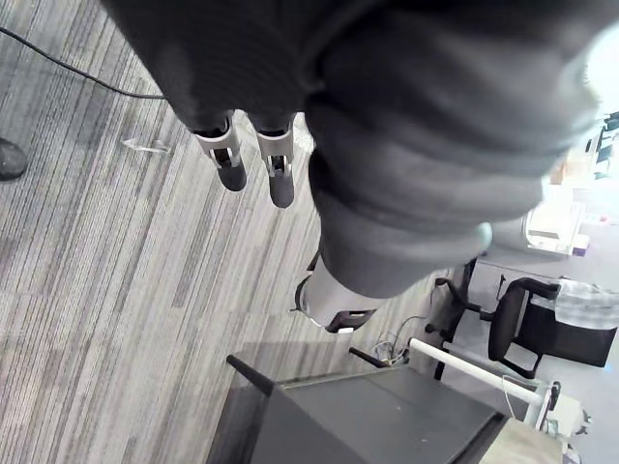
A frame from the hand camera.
Prompt: Would you say the point at [512, 306] or the point at [81, 107] is farther from the camera?
Response: point at [512, 306]

Prompt: Looking at this photo, would you say the point at [231, 324] is nearer to the camera than the point at [386, 209]?
Response: no

Prompt: How far away does the point at [204, 136] sit from the point where this was shot, in cm?
Response: 13.8

Prompt: whats closer to the camera the point at [400, 158] or the point at [108, 44]
Response: point at [400, 158]

Prompt: Can you estimate how far the point at [204, 136] is from the point at [81, 107], in cm?
Response: 52.8

